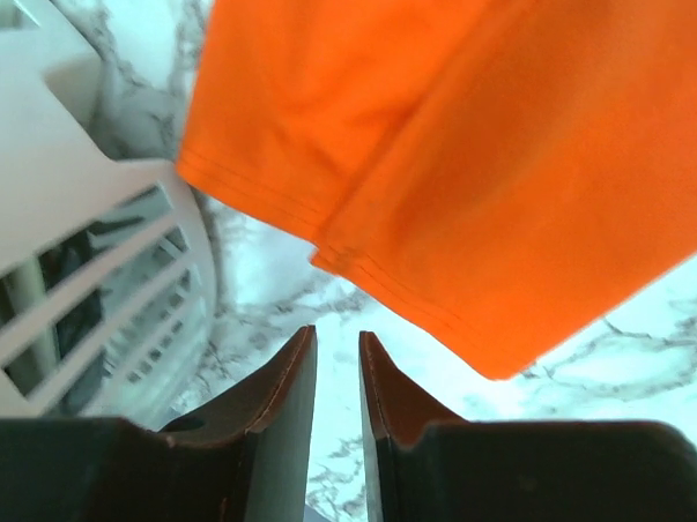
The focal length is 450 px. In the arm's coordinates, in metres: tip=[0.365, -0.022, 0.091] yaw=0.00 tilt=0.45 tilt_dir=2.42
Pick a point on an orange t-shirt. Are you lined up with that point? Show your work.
Orange t-shirt: at (498, 164)
Where the gripper would land: (388, 251)
Offset right in the image ≈ 0.039 m
Offset up in the image ≈ 0.041 m
Image right, in the arm's axes = (cos(yaw), sin(yaw)) = (cos(0.00), sin(0.00)) = (1.000, 0.000)
Image up, in the arm's axes = (-sin(yaw), cos(yaw)) = (0.000, 1.000)
Move = offset right × image right + offset up × image up = 0.039 × (1.000, 0.000) + 0.041 × (0.000, 1.000) = (0.039, 0.041) m
New position = tip + move = (0.365, -0.022) + (0.039, 0.041) = (0.404, 0.019) m
Distance to move = √(0.039² + 0.041²) = 0.057 m
Lined up (within 0.02 m)? 0.057 ≥ 0.02, so no
